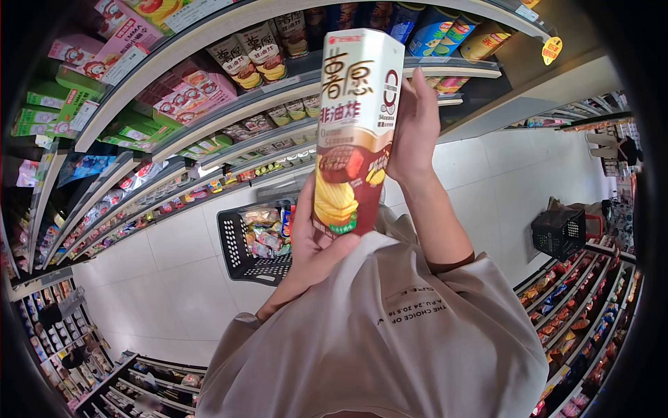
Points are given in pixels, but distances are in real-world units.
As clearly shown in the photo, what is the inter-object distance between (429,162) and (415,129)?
0.114 feet

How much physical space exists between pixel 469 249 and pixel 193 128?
692 mm

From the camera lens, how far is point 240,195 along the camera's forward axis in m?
1.483

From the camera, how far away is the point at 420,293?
235 millimetres

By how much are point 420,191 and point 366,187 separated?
71mm

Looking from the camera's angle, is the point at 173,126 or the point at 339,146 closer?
the point at 339,146

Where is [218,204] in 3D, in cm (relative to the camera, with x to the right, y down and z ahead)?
(-79.7, -11.9, 149.2)

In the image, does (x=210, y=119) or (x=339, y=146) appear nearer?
(x=339, y=146)

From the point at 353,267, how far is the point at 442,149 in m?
1.506

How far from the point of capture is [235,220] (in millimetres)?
1173

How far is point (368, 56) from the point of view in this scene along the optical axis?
126 mm

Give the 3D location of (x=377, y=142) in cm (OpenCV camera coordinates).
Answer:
(4.9, -6.9, 17.8)

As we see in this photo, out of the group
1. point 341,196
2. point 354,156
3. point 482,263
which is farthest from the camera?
point 482,263

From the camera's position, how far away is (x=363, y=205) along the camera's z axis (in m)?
0.213

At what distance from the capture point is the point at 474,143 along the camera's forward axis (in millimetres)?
1330

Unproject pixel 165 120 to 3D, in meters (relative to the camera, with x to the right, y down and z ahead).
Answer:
(-0.396, -0.251, 0.386)

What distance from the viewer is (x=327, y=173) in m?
0.202

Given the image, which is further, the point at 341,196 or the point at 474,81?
the point at 474,81

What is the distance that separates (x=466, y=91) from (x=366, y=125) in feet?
2.977

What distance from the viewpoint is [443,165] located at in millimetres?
1446

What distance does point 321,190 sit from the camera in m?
0.219

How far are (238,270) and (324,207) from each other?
3.344ft

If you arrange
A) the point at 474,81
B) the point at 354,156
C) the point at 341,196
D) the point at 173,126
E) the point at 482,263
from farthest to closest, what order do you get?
1. the point at 474,81
2. the point at 173,126
3. the point at 482,263
4. the point at 341,196
5. the point at 354,156
